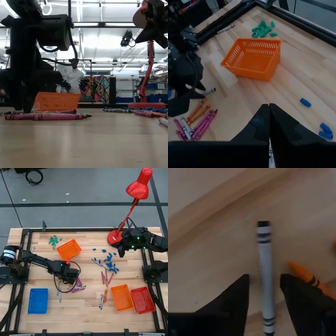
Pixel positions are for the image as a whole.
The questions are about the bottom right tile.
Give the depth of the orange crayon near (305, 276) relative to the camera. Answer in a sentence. The orange crayon near (305, 276) sits about 9.4cm away.
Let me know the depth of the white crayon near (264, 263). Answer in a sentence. It's about 9.8cm away.
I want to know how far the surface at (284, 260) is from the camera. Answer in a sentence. It's roughly 9.9cm from the lens.
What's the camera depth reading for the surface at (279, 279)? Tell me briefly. About 10.3cm.
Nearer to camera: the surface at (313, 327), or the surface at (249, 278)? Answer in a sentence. The surface at (313, 327) is the nearer one.
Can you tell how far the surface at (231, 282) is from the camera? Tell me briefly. Depth: 10.7cm.
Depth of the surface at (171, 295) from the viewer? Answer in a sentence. It's 11.5cm away.
